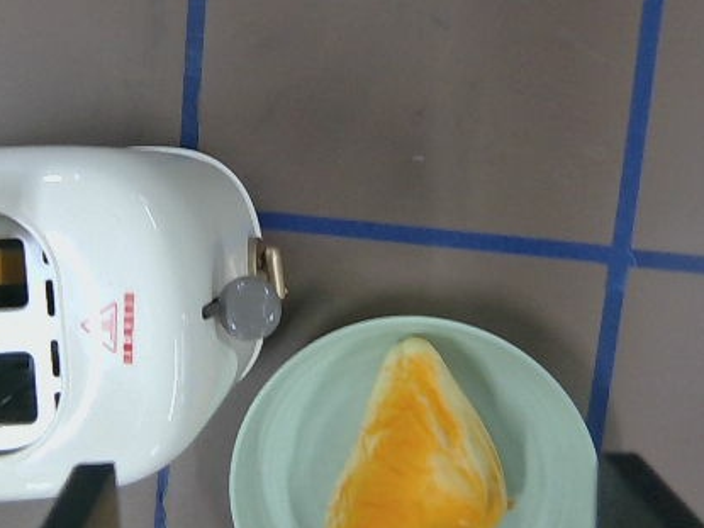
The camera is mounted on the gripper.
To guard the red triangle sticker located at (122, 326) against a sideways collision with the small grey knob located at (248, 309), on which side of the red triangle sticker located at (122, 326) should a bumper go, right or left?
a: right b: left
a
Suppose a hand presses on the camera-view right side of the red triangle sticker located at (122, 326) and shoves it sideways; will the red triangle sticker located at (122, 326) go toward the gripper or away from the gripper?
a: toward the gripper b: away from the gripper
b
